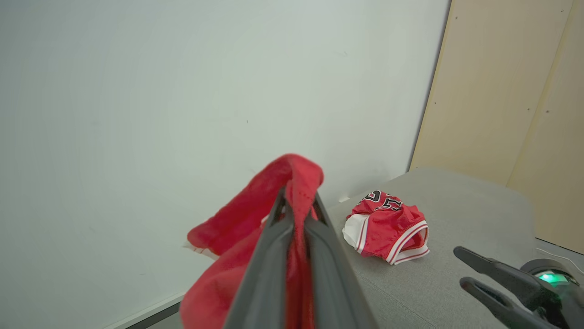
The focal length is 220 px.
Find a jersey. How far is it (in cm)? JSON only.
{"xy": [388, 226], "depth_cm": 50.8}
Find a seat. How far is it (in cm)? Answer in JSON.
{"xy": [461, 214], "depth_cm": 68.6}
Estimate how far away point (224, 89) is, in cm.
60.4
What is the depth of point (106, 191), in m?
0.492
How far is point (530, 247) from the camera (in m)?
0.545
